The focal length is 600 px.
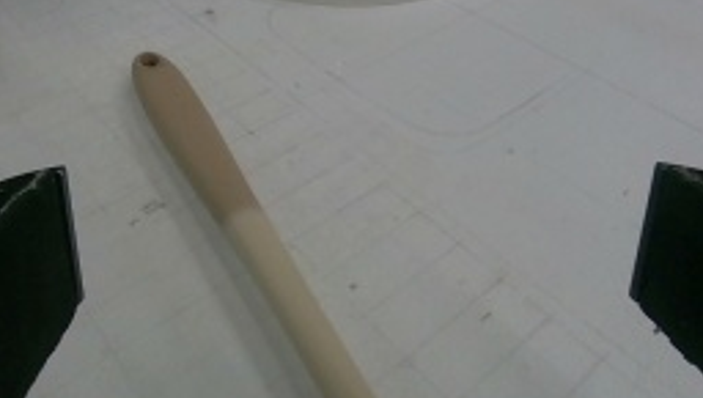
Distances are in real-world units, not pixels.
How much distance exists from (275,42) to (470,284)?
0.545ft

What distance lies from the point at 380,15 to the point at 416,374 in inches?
8.36

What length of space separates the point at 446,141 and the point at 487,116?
1.08 inches

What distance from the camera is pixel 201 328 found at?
195 millimetres

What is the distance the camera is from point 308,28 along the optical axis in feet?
1.05

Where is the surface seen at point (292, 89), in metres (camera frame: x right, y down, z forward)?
(-0.028, -0.053, 0.282)

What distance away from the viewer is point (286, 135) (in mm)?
260

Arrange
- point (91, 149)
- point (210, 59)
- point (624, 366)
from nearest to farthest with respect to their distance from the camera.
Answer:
1. point (624, 366)
2. point (91, 149)
3. point (210, 59)

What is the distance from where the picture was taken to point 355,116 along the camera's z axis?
0.27m

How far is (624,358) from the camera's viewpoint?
0.20 metres

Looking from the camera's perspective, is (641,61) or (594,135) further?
(641,61)

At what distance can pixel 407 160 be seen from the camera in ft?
0.83

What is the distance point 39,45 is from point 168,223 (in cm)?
15.0

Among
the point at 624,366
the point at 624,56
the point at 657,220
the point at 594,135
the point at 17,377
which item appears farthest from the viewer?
the point at 624,56

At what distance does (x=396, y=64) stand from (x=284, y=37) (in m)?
0.06

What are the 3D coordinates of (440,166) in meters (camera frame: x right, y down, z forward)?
(0.036, -0.014, 0.253)

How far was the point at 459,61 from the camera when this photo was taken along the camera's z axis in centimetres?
30.5

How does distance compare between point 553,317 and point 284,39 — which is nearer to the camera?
point 553,317

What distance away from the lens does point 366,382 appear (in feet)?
0.61

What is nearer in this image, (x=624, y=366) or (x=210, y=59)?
(x=624, y=366)

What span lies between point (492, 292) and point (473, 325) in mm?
16

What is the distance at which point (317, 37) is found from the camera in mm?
314

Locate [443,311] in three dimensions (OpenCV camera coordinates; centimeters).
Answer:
(3.0, 3.7, 20.7)
